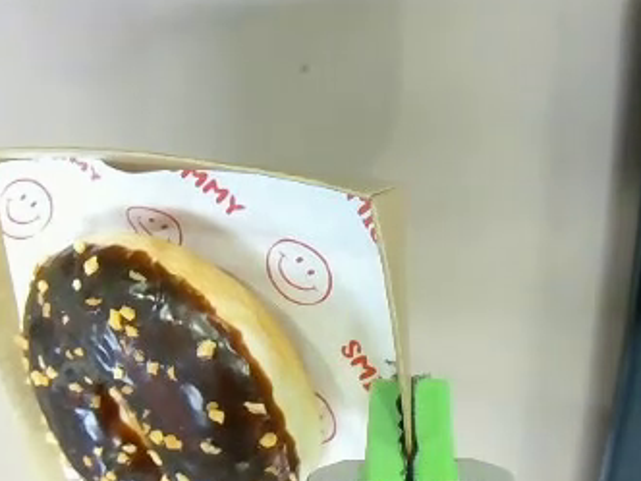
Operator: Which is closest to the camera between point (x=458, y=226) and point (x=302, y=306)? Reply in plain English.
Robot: Point (x=302, y=306) is the nearer one.
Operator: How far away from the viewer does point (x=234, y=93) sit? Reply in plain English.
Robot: Around 12.1 inches.
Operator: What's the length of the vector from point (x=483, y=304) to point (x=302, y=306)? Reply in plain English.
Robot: approx 7.9 inches
